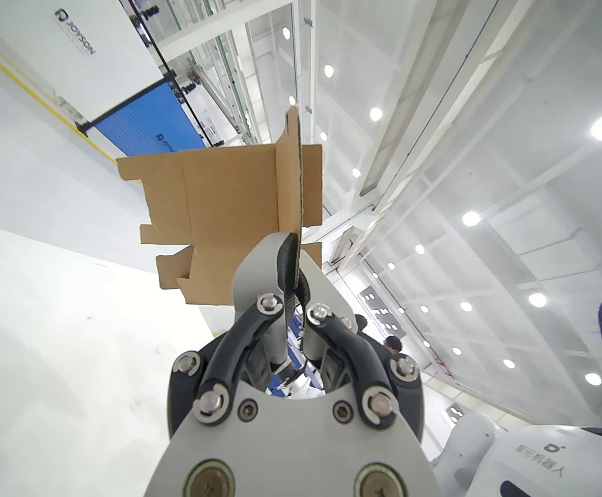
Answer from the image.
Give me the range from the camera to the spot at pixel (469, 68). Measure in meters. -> It's about 2.273 meters away.
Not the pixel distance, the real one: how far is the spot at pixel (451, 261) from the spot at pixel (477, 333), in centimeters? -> Straight line: 176.3 centimeters.
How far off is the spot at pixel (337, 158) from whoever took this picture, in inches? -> 210.8 inches or so.
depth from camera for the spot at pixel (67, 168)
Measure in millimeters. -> Maybe 1664 millimeters.
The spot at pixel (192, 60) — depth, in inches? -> It's about 181.8 inches away.
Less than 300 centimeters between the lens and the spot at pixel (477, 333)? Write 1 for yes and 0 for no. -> 0
